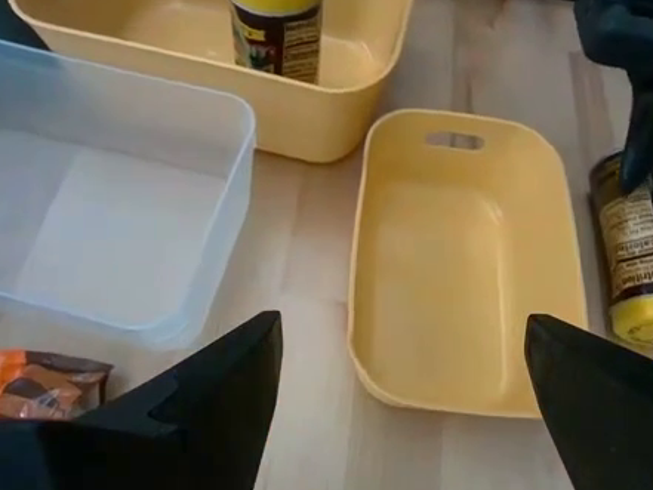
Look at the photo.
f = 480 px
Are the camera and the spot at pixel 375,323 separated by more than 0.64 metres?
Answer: no
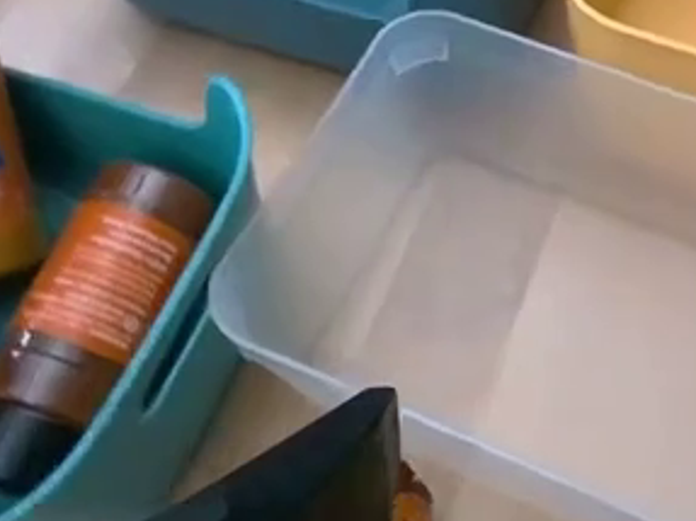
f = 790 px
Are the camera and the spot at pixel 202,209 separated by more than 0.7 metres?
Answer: no
